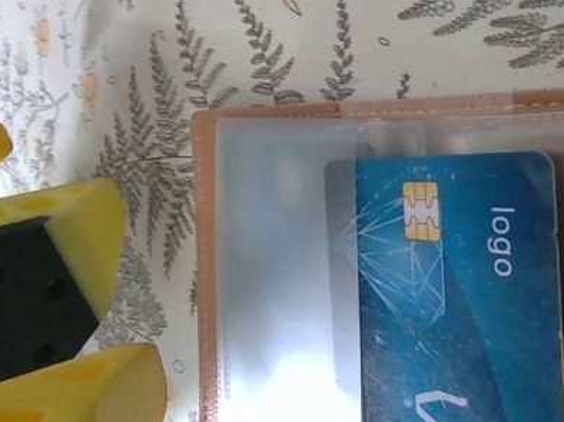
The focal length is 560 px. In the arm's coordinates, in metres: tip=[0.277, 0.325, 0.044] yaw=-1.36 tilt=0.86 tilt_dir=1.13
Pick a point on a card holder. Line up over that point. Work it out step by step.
Card holder: pixel (463, 106)
Where the gripper would land: (417, 345)
Offset right in the picture ≈ 0.005 m
Offset up in the picture ≈ 0.045 m
Picture right, in the arm's axes = (cos(yaw), sin(yaw)) = (cos(-1.36), sin(-1.36)) = (0.209, -0.978)
Picture up, in the arm's axes = (-sin(yaw), cos(yaw)) = (0.978, 0.209)
Move = offset right · picture right + offset up · picture up = 0.005 · (0.209, -0.978) + 0.045 · (0.978, 0.209) = (0.045, 0.005) m
Goal = tip + move = (0.277, 0.325) + (0.045, 0.005) = (0.322, 0.330) m
Distance to move = √(0.045² + 0.005²) = 0.045 m
Lined up already (within 0.02 m)? 0.045 ≥ 0.02, so no
